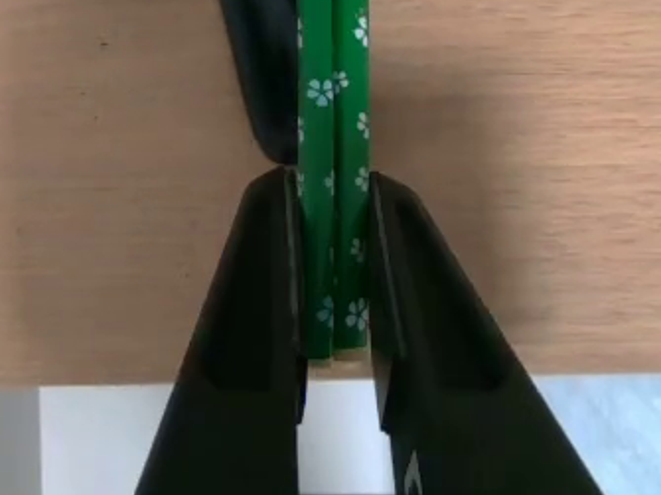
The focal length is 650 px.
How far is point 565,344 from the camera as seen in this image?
15.6cm

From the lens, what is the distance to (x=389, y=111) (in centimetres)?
14.9

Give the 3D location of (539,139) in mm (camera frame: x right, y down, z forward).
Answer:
(47, -25, 150)

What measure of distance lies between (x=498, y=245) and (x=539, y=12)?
0.05 meters

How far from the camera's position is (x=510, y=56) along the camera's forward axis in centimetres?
14.9

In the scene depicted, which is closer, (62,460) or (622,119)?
(622,119)

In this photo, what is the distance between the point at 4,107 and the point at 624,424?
0.98 m

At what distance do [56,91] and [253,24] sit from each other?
4.9cm

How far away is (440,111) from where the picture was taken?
0.15 m

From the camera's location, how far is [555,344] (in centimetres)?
15.6

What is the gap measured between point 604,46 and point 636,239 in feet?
0.14

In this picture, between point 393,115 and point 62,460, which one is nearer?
point 393,115

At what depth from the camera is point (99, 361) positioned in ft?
0.48

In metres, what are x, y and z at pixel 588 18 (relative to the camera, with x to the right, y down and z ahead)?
(0.058, -0.051, 0.146)

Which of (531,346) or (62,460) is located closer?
(531,346)

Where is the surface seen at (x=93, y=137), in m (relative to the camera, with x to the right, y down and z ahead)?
(-0.055, -0.026, 0.145)

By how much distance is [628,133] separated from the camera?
0.15 m

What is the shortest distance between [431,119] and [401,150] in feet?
0.03

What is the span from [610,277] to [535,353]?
0.97 inches

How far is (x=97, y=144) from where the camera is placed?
145 mm

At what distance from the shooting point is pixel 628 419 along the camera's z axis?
94.5cm
